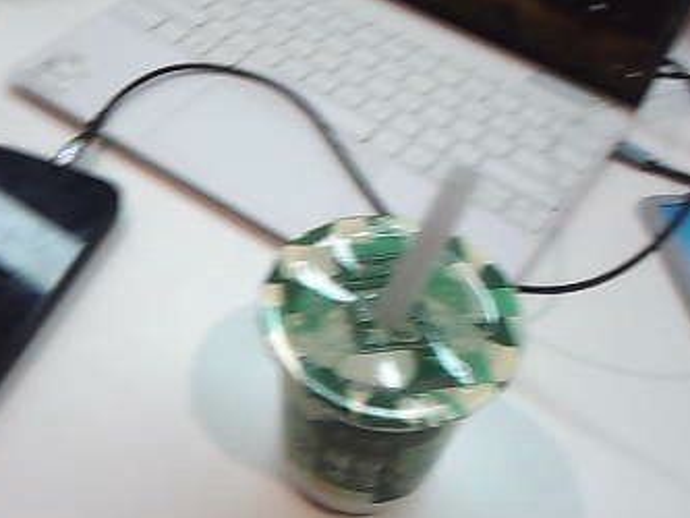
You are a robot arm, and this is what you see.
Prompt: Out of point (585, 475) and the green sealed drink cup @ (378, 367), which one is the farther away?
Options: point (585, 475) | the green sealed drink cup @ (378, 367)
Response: point (585, 475)

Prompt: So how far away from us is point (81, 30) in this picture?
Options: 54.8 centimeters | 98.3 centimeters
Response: 54.8 centimeters

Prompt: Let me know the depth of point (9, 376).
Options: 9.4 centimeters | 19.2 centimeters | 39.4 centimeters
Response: 39.4 centimeters

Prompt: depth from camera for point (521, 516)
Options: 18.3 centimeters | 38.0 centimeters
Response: 38.0 centimeters

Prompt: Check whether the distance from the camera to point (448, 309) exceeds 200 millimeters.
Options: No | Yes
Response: Yes

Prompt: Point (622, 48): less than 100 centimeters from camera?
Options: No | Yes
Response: Yes

